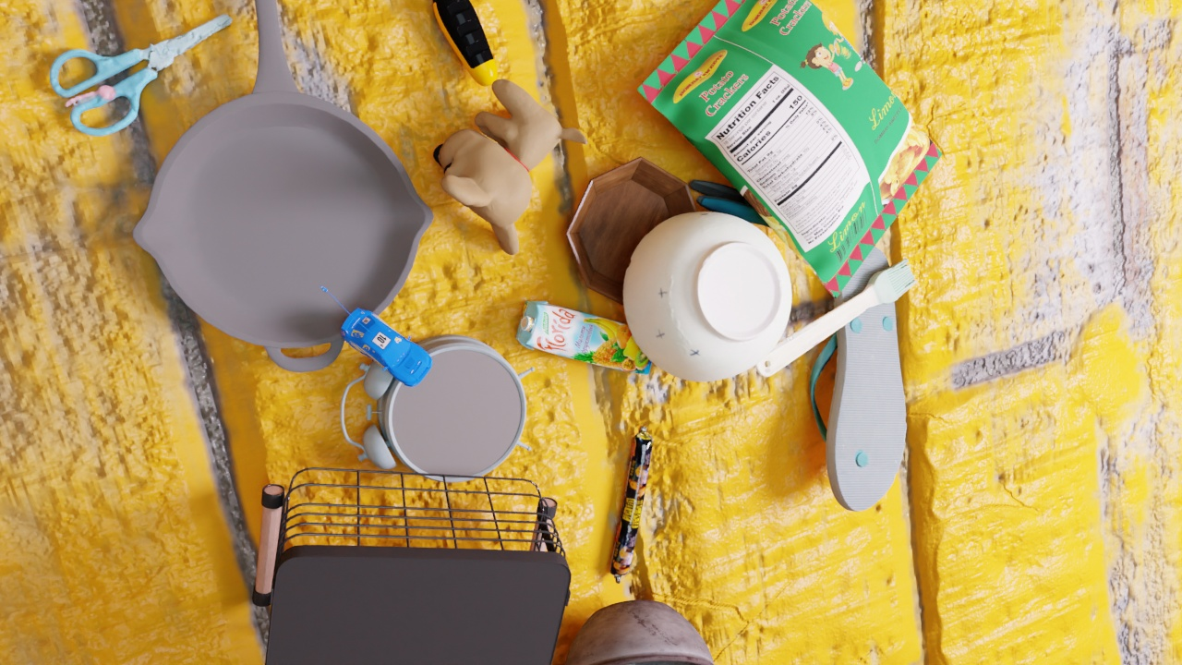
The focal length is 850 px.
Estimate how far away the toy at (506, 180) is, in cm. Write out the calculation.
Edge pixels: (582, 133), (499, 245)
Real size across the line of sight: about 11.2 cm
Apparent size = sqrt((582 - 499)^2 + (245 - 133)^2) = 139 px
Distance from the camera = focal length * real size / apparent size = 850 * 11.2 / 139 = 68.5 cm
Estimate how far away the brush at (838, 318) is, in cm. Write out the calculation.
Edge pixels: (762, 376), (911, 268)
Real size across the line of sight: about 17.9 cm
Apparent size = sqrt((911 - 762)^2 + (376 - 268)^2) = 184 px
Distance from the camera = focal length * real size / apparent size = 850 * 17.9 / 184 = 82.7 cm
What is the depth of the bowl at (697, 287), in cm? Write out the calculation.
Edge pixels: (707, 212), (707, 382)
Real size across the line of sight: about 14.7 cm
Apparent size = 382 - 212 = 170 px
Distance from the camera = focal length * real size / apparent size = 850 * 14.7 / 170 = 73.5 cm
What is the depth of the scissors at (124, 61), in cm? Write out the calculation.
Edge pixels: (52, 64), (230, 23)
Real size across the line of sight: about 13.3 cm
Apparent size = sqrt((230 - 52)^2 + (64 - 23)^2) = 183 px
Distance from the camera = focal length * real size / apparent size = 850 * 13.3 / 183 = 61.8 cm
